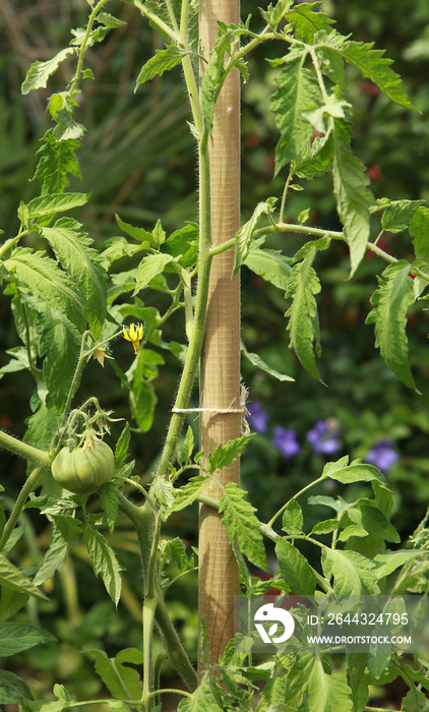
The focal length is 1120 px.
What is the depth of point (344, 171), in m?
0.619
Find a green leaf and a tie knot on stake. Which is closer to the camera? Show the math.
Green leaf: pixel (304, 311), depth ≈ 70.9 cm
Tie knot on stake: pixel (225, 410), depth ≈ 81.1 cm
Compare the depths: 70.9 < 81.1
Closer to the camera: green leaf
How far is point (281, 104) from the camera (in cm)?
63.2
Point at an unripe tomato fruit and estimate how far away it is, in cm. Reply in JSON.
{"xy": [84, 468], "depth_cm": 72.2}
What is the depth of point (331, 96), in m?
0.627
